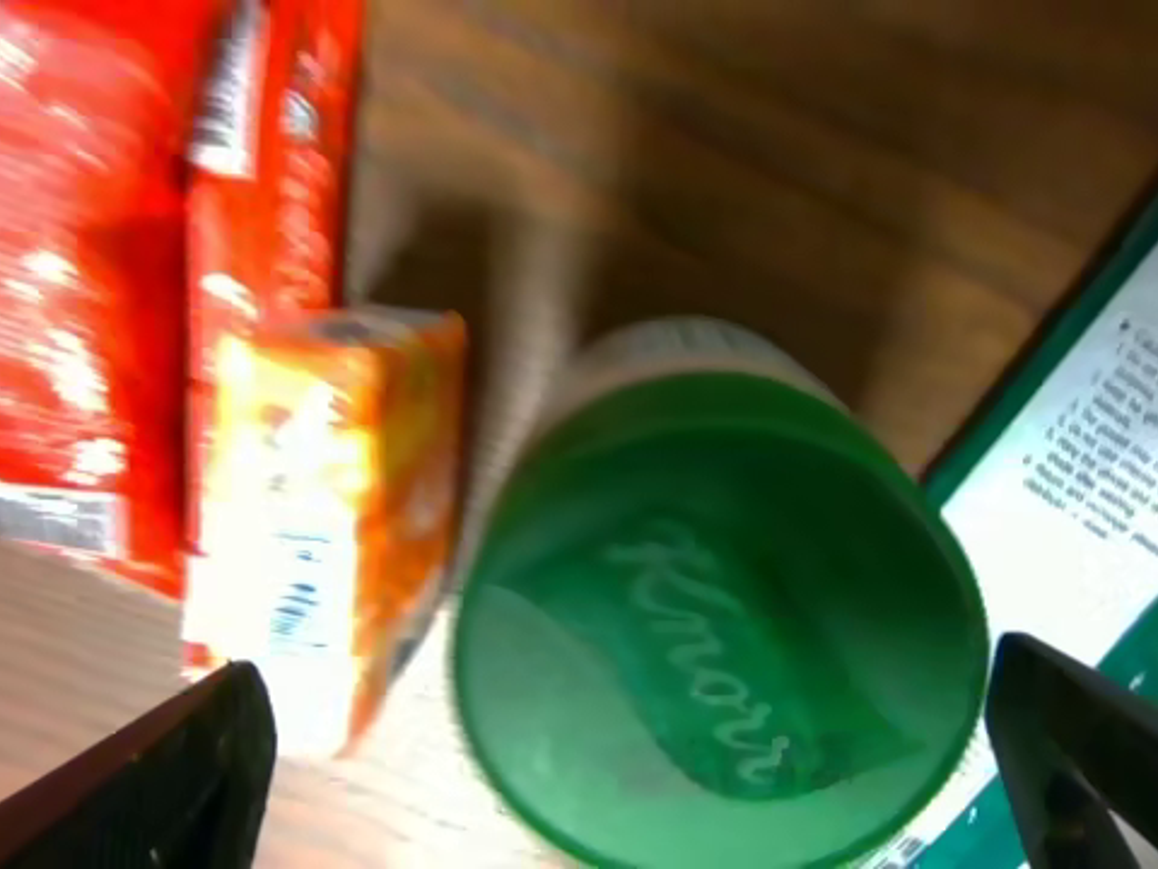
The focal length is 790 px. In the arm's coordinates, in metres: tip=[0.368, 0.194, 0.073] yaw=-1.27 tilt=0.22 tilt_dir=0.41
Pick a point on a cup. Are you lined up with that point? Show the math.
Cup: at (717, 633)
Where the gripper would land: (608, 715)
Gap right in the picture ≈ 0.013 m
Gap up in the picture ≈ 0.012 m
Picture right, in the arm's axes = (cos(yaw), sin(yaw)) = (cos(-1.27), sin(-1.27)) = (0.296, -0.955)
Picture up, in the arm's axes = (-sin(yaw), cos(yaw)) = (0.955, 0.296)
Move = gap right * picture right + gap up * picture up = 0.013 * (0.296, -0.955) + 0.012 * (0.955, 0.296) = (0.015, -0.009) m
New position = tip + move = (0.368, 0.194) + (0.015, -0.009) = (0.383, 0.185) m
Length of the move = sqrt(0.015^2 + (-0.009)^2) = 0.017 m
Lined up (within 0.02 m)? 0.017 < 0.02, so yes
